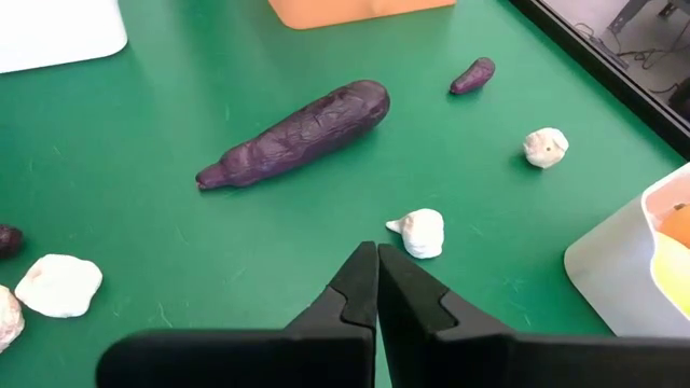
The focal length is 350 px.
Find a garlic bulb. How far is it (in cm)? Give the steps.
Pixel: (421, 225)
Opposite edges: (411, 213), (429, 257)
Size in the image = sqrt((429 - 411)^2 + (257 - 213)^2) = 48 px
True size ≈ 3.3 cm
Depth = focal length * true size / size in the image = 350 * 3.3 / 48 = 24.1 cm
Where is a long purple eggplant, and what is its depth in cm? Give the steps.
Pixel: (343, 114)
Opposite edges: (209, 189), (386, 92)
Size in the image = sqrt((386 - 209)^2 + (189 - 92)^2) = 202 px
True size ≈ 15.4 cm
Depth = focal length * true size / size in the image = 350 * 15.4 / 202 = 26.7 cm
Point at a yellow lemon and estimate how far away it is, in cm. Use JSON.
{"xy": [672, 257], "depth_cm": 21.9}
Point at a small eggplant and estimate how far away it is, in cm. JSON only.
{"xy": [478, 74], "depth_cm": 34.2}
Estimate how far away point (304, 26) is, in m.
0.362
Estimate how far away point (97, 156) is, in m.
0.251
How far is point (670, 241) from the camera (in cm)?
22.7
